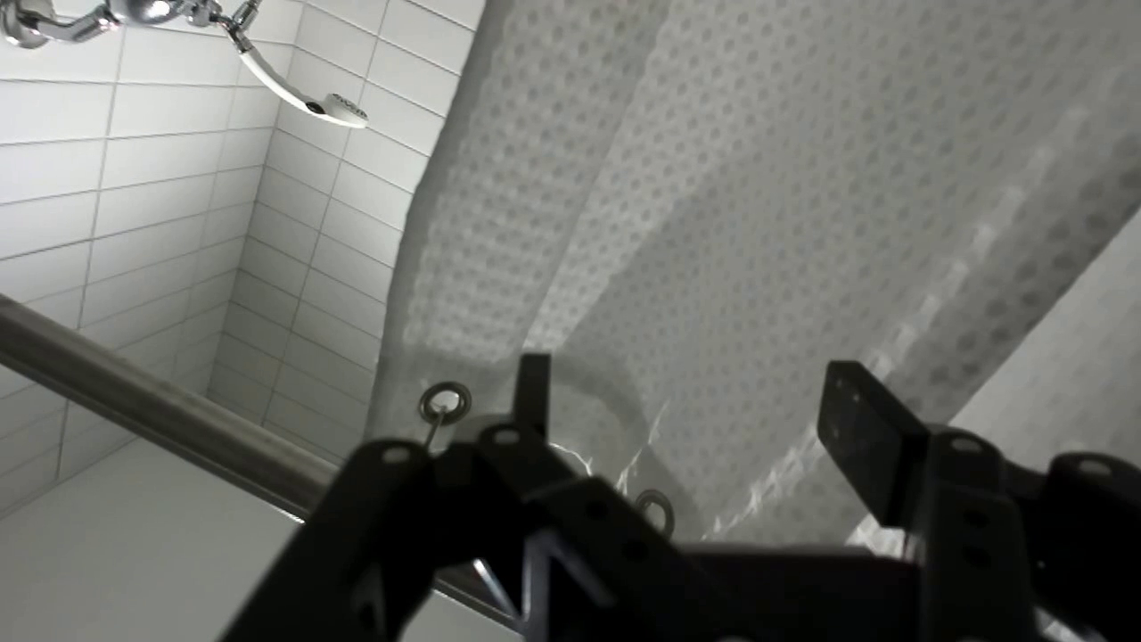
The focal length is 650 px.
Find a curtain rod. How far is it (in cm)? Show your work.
Pixel: (161, 402)
Opposite edges: (141, 436), (169, 382)
Apparent size = √((169 − 141)² + (436 − 382)²) = 61 px
Actual size ≈ 2.5 cm
Distance = focal length × actual size / apparent size = 650 × 2.5 / 61 = 26.6 cm
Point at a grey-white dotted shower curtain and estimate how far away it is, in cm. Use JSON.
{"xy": [713, 231], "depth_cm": 24.0}
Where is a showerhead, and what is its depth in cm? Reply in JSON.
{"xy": [344, 108], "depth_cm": 99.6}
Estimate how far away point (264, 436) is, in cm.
27.8
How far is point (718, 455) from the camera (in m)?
0.231
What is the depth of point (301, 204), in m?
1.229
